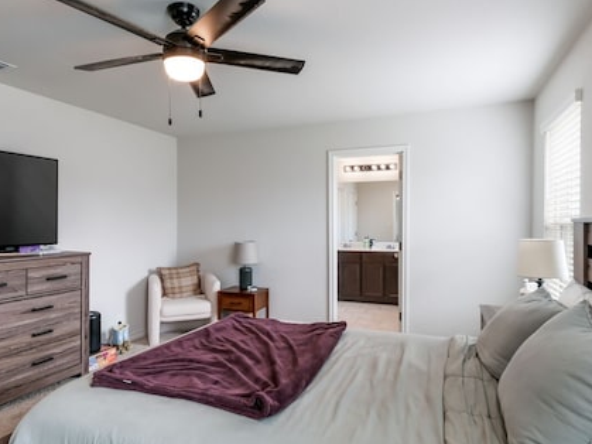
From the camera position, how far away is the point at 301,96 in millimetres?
3580

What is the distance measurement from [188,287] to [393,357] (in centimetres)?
314

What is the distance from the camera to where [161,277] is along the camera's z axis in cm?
449

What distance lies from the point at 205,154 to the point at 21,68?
238 cm

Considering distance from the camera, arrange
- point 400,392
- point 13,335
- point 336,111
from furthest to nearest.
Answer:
point 336,111 > point 13,335 > point 400,392

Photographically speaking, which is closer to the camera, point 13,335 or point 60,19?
point 60,19

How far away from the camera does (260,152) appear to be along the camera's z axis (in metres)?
4.79

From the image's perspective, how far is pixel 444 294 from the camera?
4.10m

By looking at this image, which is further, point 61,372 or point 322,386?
point 61,372

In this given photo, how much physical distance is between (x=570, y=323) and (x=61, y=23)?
283 cm

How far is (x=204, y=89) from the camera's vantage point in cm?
248

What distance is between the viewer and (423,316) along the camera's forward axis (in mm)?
4137

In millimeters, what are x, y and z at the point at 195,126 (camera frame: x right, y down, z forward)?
(-1201, -1130, 4601)

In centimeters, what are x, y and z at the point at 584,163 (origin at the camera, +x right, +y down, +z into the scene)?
(171, -35, 241)

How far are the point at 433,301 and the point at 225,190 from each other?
2.77 m

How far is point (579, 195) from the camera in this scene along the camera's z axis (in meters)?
2.52

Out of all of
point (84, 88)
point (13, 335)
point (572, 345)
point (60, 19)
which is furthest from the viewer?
point (84, 88)

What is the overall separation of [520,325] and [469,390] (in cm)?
37

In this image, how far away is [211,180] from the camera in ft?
16.4

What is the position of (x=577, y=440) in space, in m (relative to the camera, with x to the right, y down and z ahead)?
(0.71, 0.55, 1.01)

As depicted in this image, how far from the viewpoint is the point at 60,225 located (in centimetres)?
361

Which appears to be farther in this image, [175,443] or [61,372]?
[61,372]

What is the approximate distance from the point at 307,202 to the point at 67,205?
2519mm
